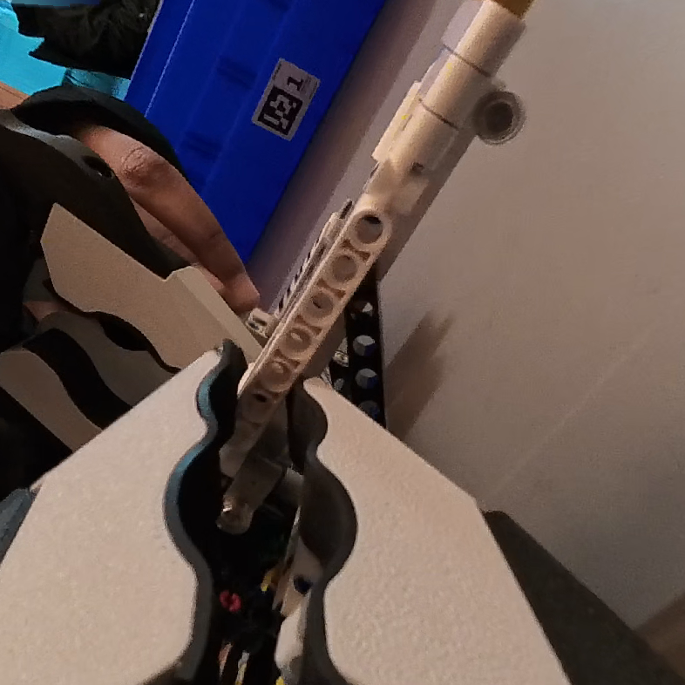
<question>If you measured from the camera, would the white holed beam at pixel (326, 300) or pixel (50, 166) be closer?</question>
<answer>the white holed beam at pixel (326, 300)</answer>
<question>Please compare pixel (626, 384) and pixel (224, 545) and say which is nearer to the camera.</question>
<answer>pixel (224, 545)</answer>
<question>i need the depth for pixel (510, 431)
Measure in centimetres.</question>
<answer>about 22 centimetres</answer>
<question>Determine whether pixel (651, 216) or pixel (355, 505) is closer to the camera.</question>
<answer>pixel (355, 505)</answer>
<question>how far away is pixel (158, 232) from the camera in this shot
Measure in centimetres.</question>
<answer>about 23 centimetres</answer>
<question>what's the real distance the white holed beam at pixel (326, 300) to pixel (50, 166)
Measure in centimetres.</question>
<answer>about 11 centimetres</answer>
